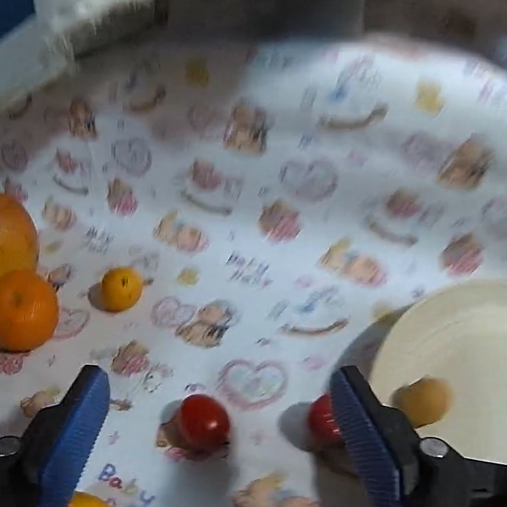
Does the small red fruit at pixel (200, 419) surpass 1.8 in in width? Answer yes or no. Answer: No.
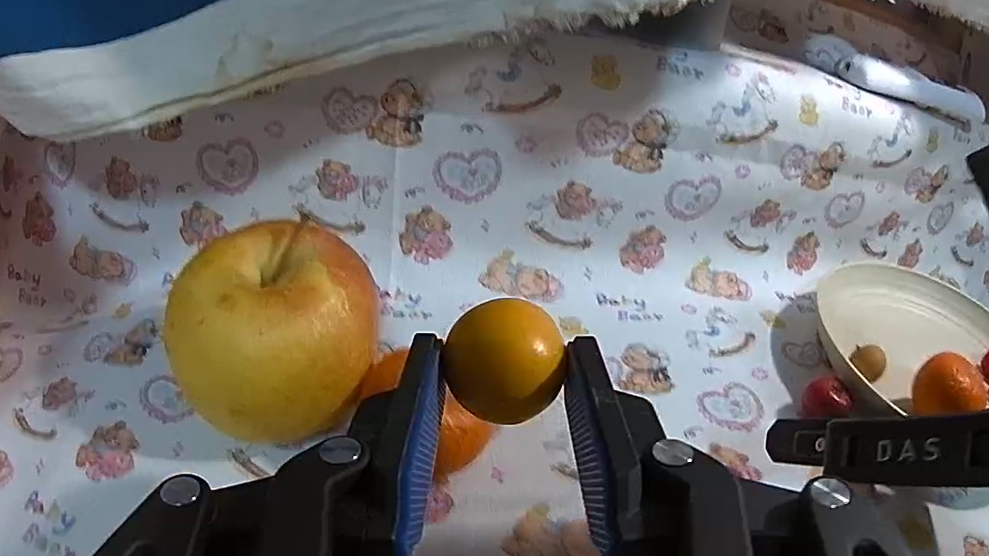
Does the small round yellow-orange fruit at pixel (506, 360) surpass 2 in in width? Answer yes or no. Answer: No.
